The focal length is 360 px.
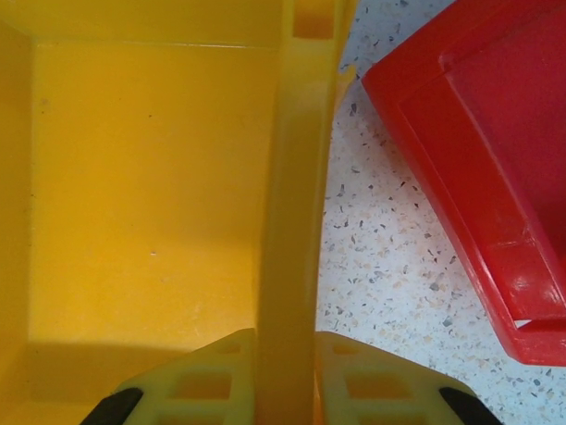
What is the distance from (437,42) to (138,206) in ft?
0.400

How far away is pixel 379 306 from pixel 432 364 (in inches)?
1.42

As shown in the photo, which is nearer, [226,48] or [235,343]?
[235,343]

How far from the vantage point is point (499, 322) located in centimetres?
12.6

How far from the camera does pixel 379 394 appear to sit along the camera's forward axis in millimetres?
71

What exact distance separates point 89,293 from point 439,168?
0.143m

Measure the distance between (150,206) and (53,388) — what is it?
0.086 metres

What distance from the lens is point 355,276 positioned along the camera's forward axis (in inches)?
6.15

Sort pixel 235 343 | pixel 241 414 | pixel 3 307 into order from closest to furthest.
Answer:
pixel 241 414, pixel 235 343, pixel 3 307

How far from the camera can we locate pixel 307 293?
0.066 meters

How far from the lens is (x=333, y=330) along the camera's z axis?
156 mm

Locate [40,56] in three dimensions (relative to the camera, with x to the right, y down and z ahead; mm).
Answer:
(-95, -61, 141)

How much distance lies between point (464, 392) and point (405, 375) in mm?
10

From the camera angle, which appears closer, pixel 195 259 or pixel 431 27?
pixel 431 27

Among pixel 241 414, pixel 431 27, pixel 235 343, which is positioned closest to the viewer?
pixel 241 414

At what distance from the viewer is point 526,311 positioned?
12.0 centimetres

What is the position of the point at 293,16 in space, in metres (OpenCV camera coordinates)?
(0.002, -0.036, 0.066)

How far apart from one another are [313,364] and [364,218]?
98mm

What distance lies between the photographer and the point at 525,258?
115 mm

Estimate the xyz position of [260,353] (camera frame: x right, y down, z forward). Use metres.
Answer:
(-0.004, 0.025, 0.065)

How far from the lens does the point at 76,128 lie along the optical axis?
0.144 metres

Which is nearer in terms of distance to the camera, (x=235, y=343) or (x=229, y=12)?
(x=235, y=343)

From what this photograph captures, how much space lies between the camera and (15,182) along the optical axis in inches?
5.41
